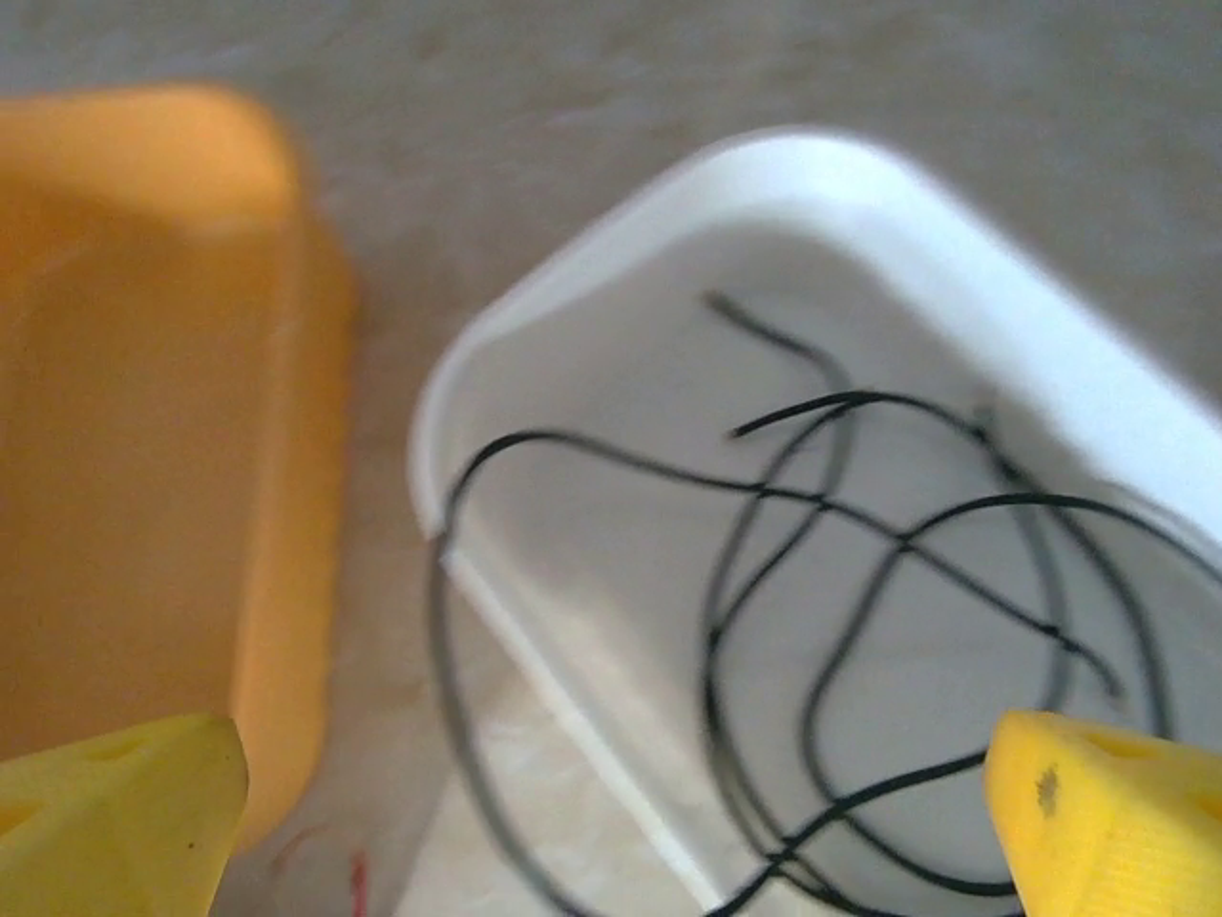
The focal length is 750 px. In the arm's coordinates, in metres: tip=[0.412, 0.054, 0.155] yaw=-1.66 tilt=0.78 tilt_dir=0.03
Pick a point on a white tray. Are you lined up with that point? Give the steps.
White tray: pixel (573, 287)
Where the gripper would land if it went straight down: (663, 729)
Gap right in the image ≈ -0.024 m
Gap up in the image ≈ 0.136 m
Image right, in the arm's axes = (cos(yaw), sin(yaw)) = (cos(-1.66), sin(-1.66)) = (-0.089, -0.996)
Image up, in the arm's axes = (-sin(yaw), cos(yaw)) = (0.996, -0.089)
Move = gap right × image right + gap up × image up = -0.024 × (-0.089, -0.996) + 0.136 × (0.996, -0.089) = (0.138, 0.012) m
New position = tip + move = (0.412, 0.054) + (0.138, 0.012) = (0.550, 0.066) m
Length of the move = √(0.138² + 0.012²) = 0.139 m
Lined up (within 0.02 m)? 0.139 ≥ 0.02, so no
